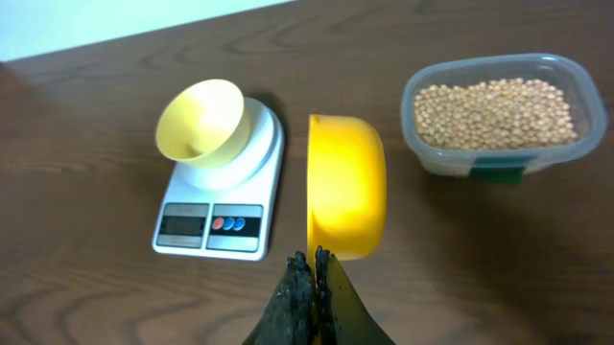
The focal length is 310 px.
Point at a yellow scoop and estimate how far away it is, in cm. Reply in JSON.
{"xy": [346, 162], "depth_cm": 10.8}
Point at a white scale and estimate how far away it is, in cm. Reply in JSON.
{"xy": [216, 209], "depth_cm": 37.9}
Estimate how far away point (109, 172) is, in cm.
49.5
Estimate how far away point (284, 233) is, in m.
0.362
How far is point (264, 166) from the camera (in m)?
0.386
